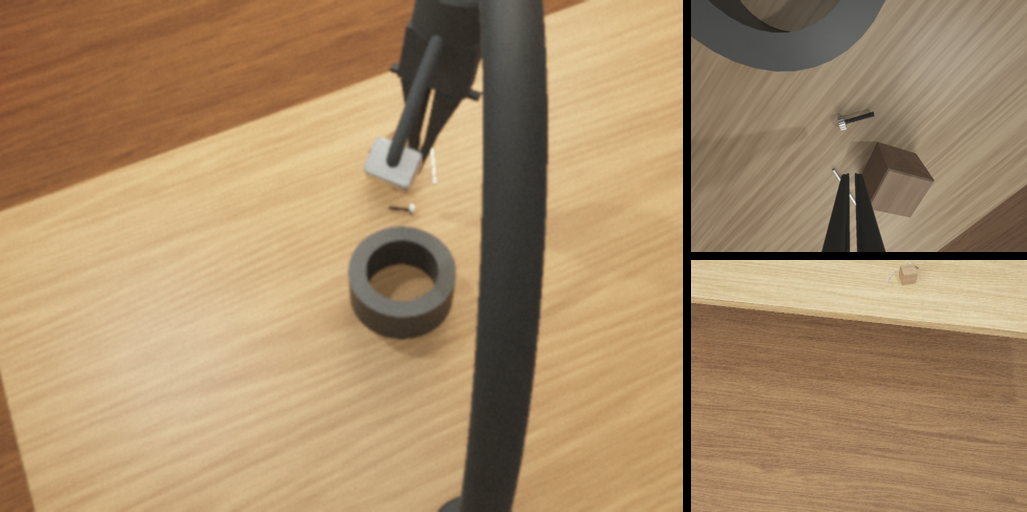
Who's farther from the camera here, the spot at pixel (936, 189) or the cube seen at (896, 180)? the spot at pixel (936, 189)
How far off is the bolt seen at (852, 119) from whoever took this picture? 16.8 cm
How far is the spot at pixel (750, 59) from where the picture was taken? 10.3 cm
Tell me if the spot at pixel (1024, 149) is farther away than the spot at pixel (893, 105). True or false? true
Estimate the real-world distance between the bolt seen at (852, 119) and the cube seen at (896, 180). 5.8 cm
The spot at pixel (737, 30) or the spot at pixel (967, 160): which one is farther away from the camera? the spot at pixel (967, 160)
